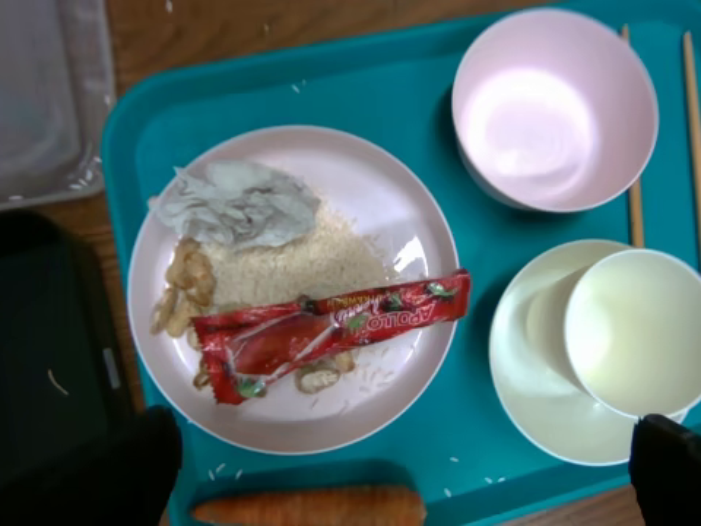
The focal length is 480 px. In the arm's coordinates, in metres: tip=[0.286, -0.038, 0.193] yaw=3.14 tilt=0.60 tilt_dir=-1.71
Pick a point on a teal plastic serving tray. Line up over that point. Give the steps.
Teal plastic serving tray: pixel (371, 81)
Where the gripper would land: (375, 364)
Error right in the picture: about -0.006 m
Error up in the picture: about 0.180 m
Picture right, in the arm's axes = (cos(yaw), sin(yaw)) = (cos(3.14), sin(3.14)) = (-1.000, 0.002)
Picture up, in the arm's axes = (-sin(yaw), cos(yaw)) = (-0.002, -1.000)
Move = error right * picture right + error up * picture up = -0.006 * (-1.000, 0.002) + 0.180 * (-0.002, -1.000) = (0.006, -0.180) m
Goal = tip + move = (0.286, -0.038) + (0.006, -0.180) = (0.292, -0.218) m
Length of the move = sqrt(0.006^2 + (-0.180)^2) = 0.180 m
Lined up before the move (within 0.02 m)? 0.180 >= 0.02, so no
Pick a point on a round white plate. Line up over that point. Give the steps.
Round white plate: pixel (284, 424)
Where the gripper would land: (375, 364)
Error right in the picture: about -0.053 m
Error up in the picture: about -0.035 m
Picture right, in the arm's axes = (cos(yaw), sin(yaw)) = (cos(3.14), sin(3.14)) = (-1.000, 0.002)
Picture up, in the arm's axes = (-sin(yaw), cos(yaw)) = (-0.002, -1.000)
Move = error right * picture right + error up * picture up = -0.053 * (-1.000, 0.002) + (-0.035) * (-0.002, -1.000) = (0.053, 0.035) m
Goal = tip + move = (0.286, -0.038) + (0.053, 0.035) = (0.339, -0.003) m
Length of the move = sqrt(0.053^2 + 0.035^2) = 0.064 m
Lined up before the move (within 0.02 m)? 0.064 >= 0.02, so no
